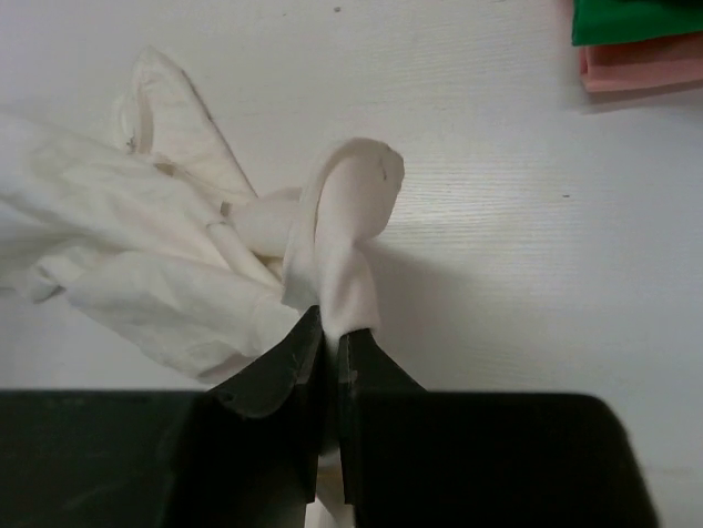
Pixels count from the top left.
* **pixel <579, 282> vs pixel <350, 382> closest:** pixel <350, 382>
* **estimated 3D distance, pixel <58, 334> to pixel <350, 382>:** 0.498 m
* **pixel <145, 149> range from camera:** 0.438 m
